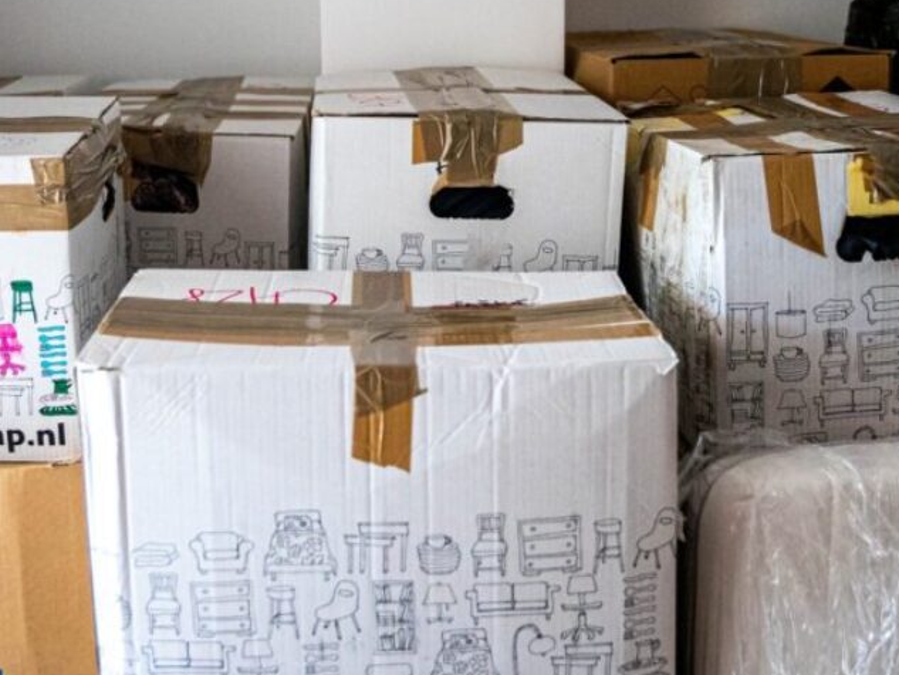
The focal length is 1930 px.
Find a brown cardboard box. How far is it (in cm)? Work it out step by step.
Location: (716, 66)
Opposite edges: (564, 61), (888, 66)
Apparent size = sqrt((888 - 564)**2 + (66 - 61)**2) = 324 px
Physical size ~ 42.2 cm
Distance from the camera = focal length * physical size / apparent size = 1930 * 42.2 / 324 = 251.4 cm
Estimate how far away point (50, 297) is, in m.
1.959
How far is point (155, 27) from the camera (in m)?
3.041
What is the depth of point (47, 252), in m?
1.949
